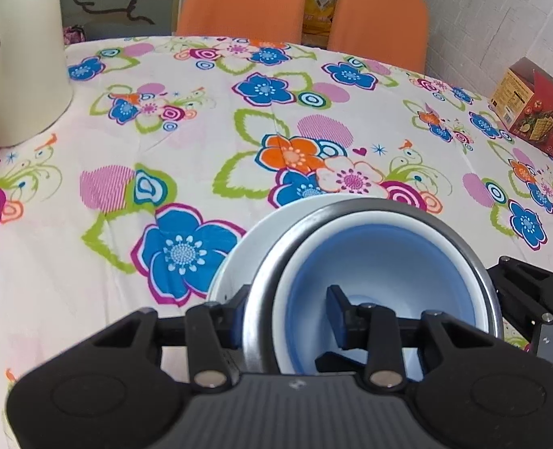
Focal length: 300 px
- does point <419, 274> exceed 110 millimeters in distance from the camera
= Yes
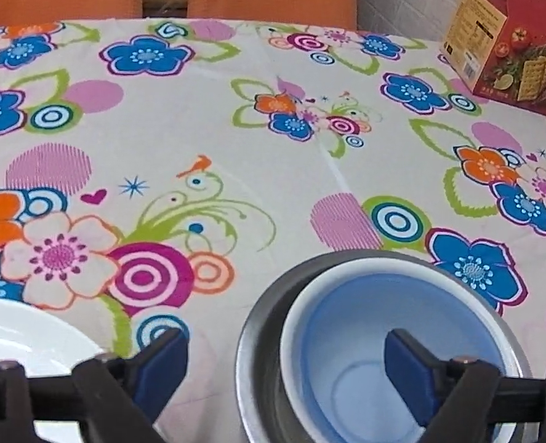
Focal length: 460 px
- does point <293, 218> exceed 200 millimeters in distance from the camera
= Yes
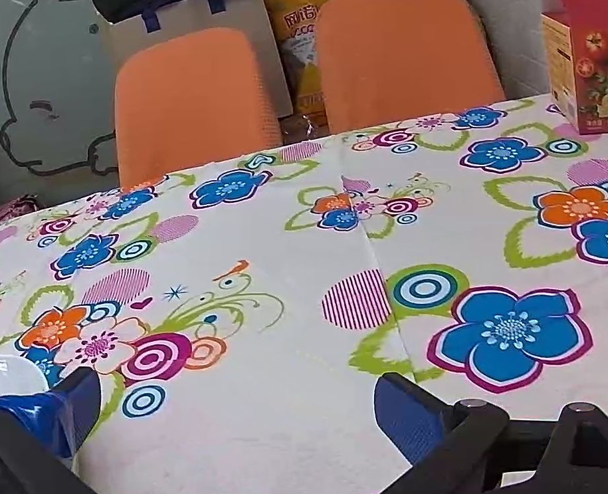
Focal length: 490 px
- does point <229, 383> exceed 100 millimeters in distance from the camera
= Yes
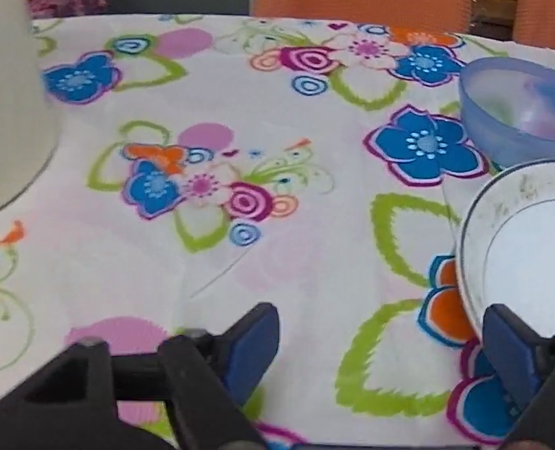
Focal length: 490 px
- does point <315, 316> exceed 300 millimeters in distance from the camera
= No
